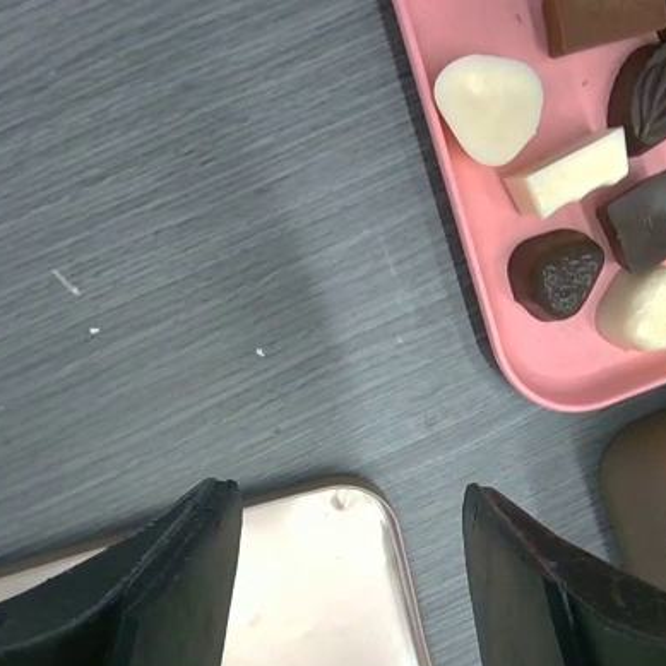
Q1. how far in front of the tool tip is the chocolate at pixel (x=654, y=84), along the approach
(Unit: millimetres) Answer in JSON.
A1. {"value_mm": 139}

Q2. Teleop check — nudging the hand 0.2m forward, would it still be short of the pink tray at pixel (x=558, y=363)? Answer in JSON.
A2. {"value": false}

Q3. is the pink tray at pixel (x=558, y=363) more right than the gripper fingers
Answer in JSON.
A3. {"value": true}

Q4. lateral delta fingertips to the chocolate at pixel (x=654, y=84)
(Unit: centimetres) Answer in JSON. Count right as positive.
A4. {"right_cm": 9.9}

